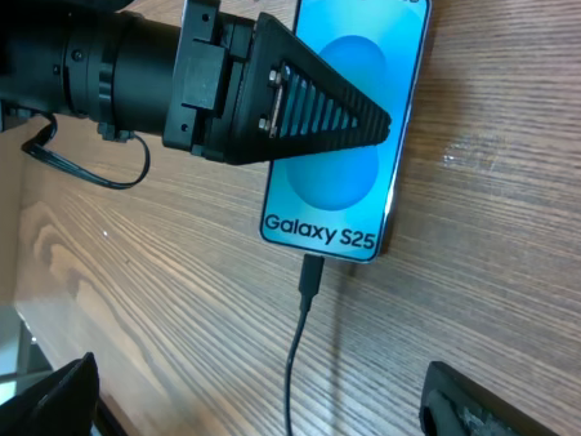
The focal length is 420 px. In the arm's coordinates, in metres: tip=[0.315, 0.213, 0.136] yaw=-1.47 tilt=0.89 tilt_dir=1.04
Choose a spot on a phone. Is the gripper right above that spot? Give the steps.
Phone: pixel (329, 198)
Spot straight below the gripper: (480, 312)
Gap right in the picture ≈ -0.070 m
Gap up in the picture ≈ 0.058 m
Picture right, in the arm's axes = (cos(yaw), sin(yaw)) = (cos(-1.47), sin(-1.47)) = (0.101, -0.995)
Picture up, in the arm's axes = (-sin(yaw), cos(yaw)) = (0.995, 0.101)
Move = gap right × picture right + gap up × picture up = -0.070 × (0.101, -0.995) + 0.058 × (0.995, 0.101) = (0.051, 0.076) m
Target = tip + move = (0.315, 0.213) + (0.051, 0.076) = (0.366, 0.289) m
Distance to move = √(0.051² + 0.076²) = 0.092 m
Lined up (within 0.02 m)? 0.092 ≥ 0.02, so no
